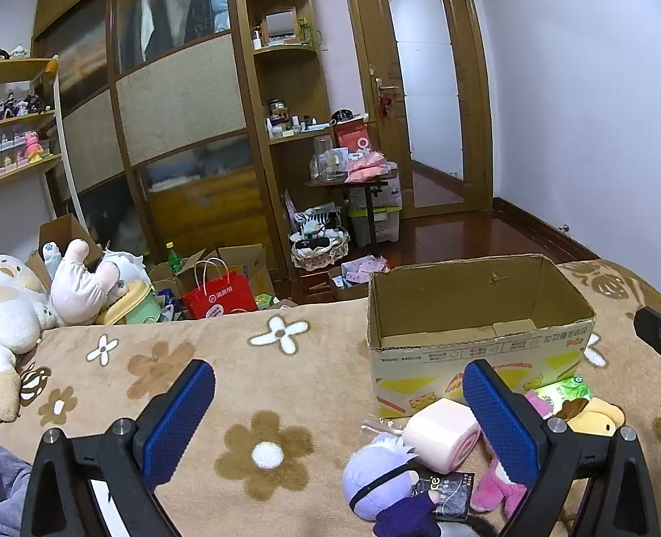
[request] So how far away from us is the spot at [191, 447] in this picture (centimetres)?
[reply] ~28.8 cm
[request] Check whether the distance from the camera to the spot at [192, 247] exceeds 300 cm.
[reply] nope
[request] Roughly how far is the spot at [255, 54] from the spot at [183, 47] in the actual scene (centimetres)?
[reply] ~36.4 cm
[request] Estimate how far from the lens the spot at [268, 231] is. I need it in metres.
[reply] ~1.444 m
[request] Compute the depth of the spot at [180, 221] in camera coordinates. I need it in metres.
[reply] ~1.422 m
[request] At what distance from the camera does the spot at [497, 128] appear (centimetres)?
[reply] ~175.6 cm
